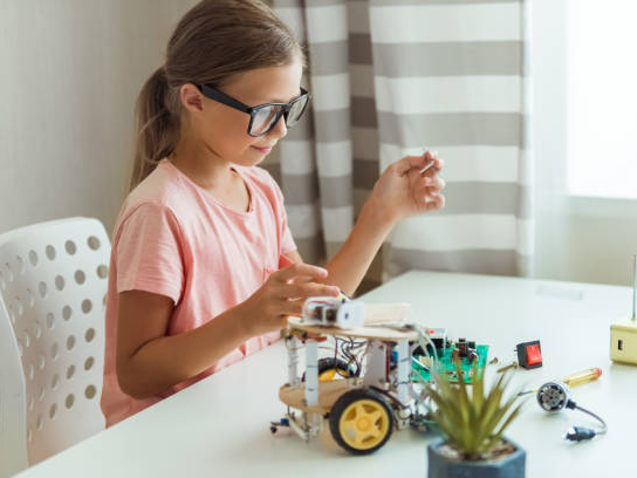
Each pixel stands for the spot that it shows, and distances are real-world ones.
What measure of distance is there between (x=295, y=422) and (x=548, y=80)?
1058mm

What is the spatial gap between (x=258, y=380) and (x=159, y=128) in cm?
45

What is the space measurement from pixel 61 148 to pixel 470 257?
93cm

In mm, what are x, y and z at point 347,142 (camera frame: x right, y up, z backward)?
(63, 210, -1901)

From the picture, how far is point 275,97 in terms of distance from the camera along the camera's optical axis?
4.10 ft

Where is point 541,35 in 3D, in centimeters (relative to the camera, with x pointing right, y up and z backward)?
(45, 41, -174)

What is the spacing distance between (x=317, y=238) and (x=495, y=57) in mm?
590

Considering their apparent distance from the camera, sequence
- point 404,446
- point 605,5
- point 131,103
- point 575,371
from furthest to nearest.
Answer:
point 131,103 → point 605,5 → point 575,371 → point 404,446

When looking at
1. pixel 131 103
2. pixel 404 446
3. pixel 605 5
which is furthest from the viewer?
pixel 131 103

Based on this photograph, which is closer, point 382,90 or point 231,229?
point 231,229

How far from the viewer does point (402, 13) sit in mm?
1757

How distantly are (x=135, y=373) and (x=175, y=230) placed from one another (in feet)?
0.69

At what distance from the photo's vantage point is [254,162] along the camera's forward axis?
132 cm

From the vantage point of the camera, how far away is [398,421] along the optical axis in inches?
38.6

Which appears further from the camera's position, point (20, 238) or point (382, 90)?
point (382, 90)

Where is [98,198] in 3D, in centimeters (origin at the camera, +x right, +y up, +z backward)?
(-52, 10, -206)

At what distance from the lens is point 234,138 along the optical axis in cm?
127

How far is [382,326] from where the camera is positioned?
94 cm

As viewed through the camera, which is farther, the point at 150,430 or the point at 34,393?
the point at 34,393

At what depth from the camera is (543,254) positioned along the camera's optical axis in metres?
1.83

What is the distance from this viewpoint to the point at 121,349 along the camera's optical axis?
1208 millimetres

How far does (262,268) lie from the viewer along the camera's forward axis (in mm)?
1422

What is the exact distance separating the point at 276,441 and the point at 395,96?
98 centimetres
